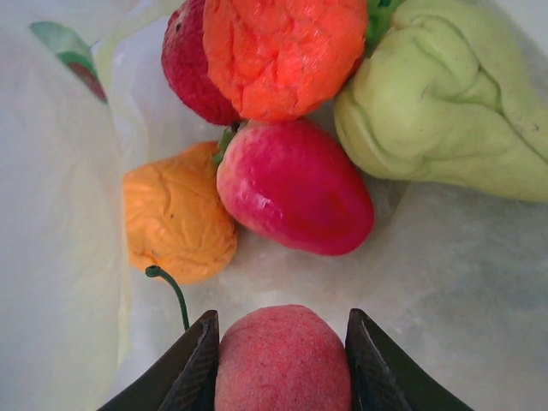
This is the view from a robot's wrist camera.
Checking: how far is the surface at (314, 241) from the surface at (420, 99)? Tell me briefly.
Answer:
~7.0 cm
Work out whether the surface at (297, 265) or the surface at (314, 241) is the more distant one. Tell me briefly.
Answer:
The farther one is the surface at (297, 265).
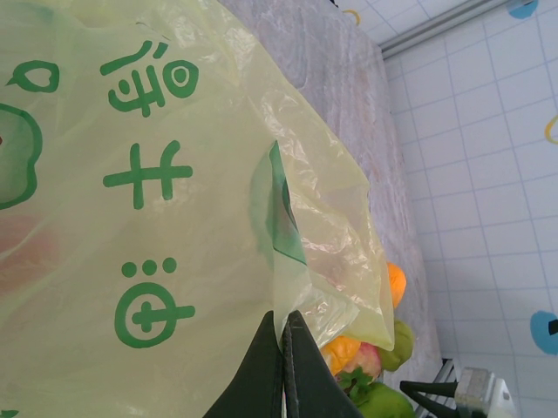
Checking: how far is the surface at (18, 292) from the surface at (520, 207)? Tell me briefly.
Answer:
~78.6 cm
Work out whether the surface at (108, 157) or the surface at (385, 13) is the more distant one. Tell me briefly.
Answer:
The farther one is the surface at (385, 13).
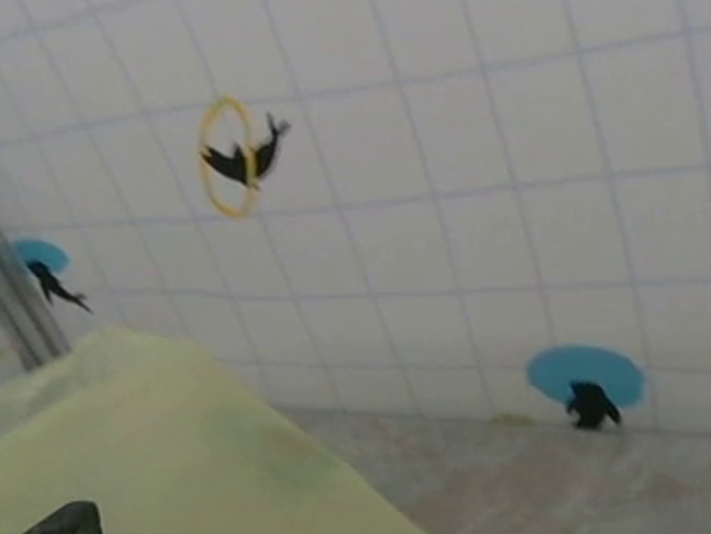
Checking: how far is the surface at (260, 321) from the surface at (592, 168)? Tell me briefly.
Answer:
~34.5 cm
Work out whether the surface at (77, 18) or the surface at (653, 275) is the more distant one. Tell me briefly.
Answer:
The farther one is the surface at (77, 18).
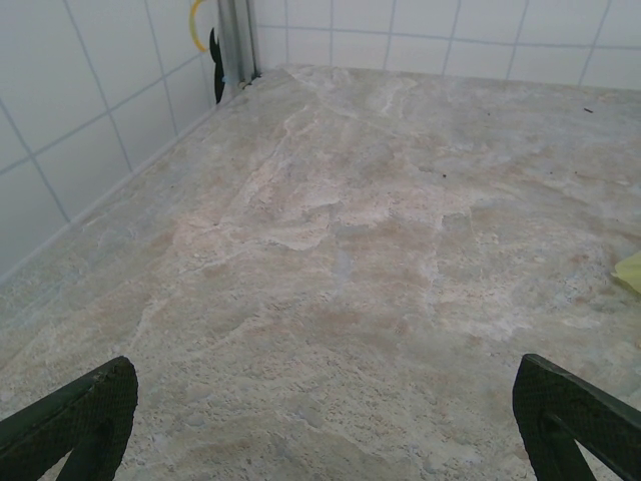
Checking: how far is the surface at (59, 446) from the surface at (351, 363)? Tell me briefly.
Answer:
~12.4 cm
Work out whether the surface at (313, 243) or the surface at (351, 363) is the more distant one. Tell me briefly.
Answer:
The farther one is the surface at (313, 243).
